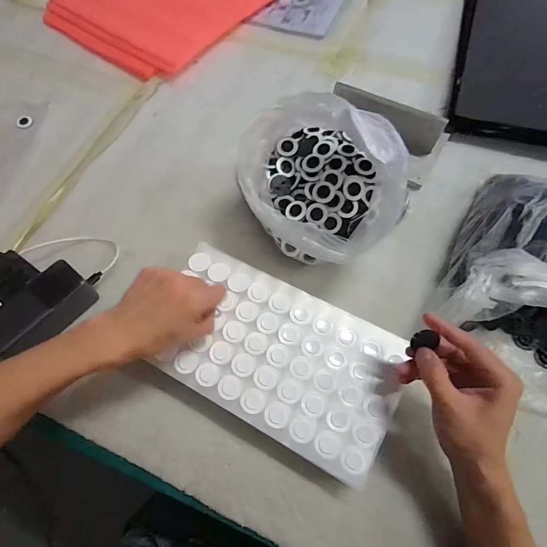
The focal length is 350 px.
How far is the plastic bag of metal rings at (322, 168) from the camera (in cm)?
43.3
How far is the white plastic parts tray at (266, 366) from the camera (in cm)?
39.6
